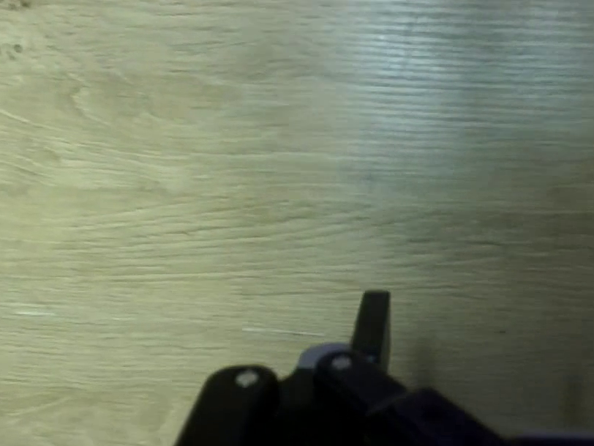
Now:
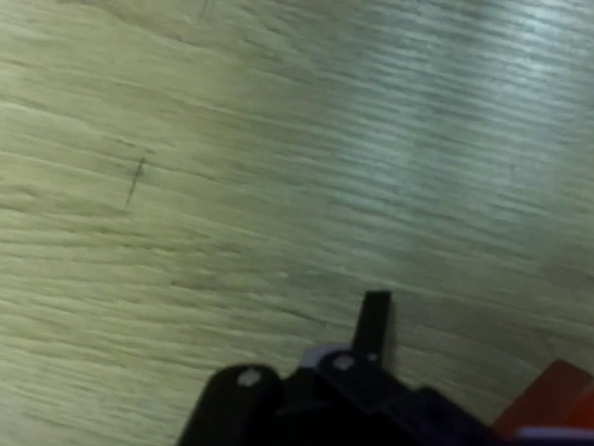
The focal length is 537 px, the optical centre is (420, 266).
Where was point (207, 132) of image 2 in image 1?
[406, 142]
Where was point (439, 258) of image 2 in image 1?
[572, 190]
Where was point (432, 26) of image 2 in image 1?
[536, 34]
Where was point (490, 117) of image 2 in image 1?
[587, 88]
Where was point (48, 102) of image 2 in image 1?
[301, 147]
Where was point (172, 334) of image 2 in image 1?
[418, 273]
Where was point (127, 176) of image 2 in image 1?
[364, 183]
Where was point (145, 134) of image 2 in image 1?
[368, 153]
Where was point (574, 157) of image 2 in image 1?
out of view
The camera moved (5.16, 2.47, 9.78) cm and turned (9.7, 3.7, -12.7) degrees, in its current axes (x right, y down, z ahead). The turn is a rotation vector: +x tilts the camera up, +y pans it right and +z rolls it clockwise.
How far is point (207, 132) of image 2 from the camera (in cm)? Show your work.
Same point in image 1: (406, 142)
Lens distortion: small
Without the rotation = (406, 142) rotated by (-9.7, -3.7, 12.7) degrees = (389, 230)
Shift in x = 389 - 207 = 182 px
Pixels from centre = 389 - 420 = -31 px
Depth = (focal length * move right - pixels from centre * move ahead) / shift = (537 * 5.16 - (-31) * 9.78) / 182 = (2770.92 - (-303.18)) / 182 = 3074.1 / 182 = 16.9 cm
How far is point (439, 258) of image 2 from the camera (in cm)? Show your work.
Same point in image 1: (572, 190)
Lens distortion: small
Without the rotation = (572, 190) rotated by (-9.7, -3.7, 12.7) degrees = (537, 312)
Shift in x = 537 - 439 = 98 px
Pixels from centre = 537 - 420 = 117 px
Depth = (focal length * move right - pixels from centre * move ahead) / shift = (537 * 5.16 - 117 * 9.78) / 98 = (2770.92 - 1144.26) / 98 = 1626.66 / 98 = 16.6 cm
